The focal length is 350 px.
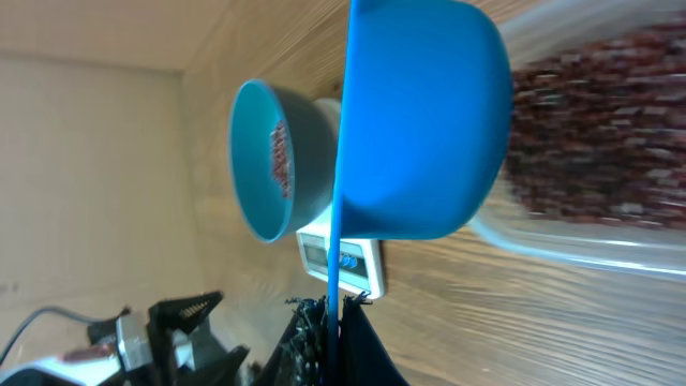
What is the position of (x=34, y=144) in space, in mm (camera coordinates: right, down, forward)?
(-735, -113, 828)

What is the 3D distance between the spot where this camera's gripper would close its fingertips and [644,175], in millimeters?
166

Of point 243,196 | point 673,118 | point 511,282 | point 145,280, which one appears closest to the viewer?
point 673,118

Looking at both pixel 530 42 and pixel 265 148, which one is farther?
pixel 265 148

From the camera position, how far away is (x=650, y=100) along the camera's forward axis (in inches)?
6.34

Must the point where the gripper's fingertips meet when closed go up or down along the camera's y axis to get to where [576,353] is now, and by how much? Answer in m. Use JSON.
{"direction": "down", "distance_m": 0.070}

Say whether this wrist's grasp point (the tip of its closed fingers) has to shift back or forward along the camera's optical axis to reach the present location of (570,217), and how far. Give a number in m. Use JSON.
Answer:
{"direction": "forward", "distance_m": 0.085}

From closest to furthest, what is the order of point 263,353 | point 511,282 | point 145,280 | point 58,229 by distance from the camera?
point 511,282
point 263,353
point 58,229
point 145,280

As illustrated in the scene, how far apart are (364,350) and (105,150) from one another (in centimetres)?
107.3

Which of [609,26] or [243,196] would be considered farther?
[243,196]

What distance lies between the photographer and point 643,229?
0.518 feet

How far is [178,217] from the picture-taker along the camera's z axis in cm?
104.8

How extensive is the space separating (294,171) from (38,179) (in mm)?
882

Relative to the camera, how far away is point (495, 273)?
26.4cm

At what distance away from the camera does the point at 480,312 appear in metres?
0.28

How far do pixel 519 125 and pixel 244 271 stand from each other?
25.98 inches

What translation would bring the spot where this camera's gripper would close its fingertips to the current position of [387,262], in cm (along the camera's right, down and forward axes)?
(5.0, 3.9, 26.9)

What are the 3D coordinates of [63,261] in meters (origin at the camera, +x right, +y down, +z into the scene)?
(-0.704, 0.178, 0.876)

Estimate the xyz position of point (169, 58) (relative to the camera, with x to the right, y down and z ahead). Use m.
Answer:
(-0.443, -0.346, 0.899)

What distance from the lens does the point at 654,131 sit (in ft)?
0.53

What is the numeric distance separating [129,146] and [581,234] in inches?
41.97

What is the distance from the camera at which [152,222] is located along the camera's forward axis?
3.293 ft

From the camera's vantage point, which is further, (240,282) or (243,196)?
(240,282)

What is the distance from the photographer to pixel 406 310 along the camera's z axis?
34.9cm

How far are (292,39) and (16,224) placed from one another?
831 mm

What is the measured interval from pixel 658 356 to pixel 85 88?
113.7 cm

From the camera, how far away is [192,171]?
1.06m
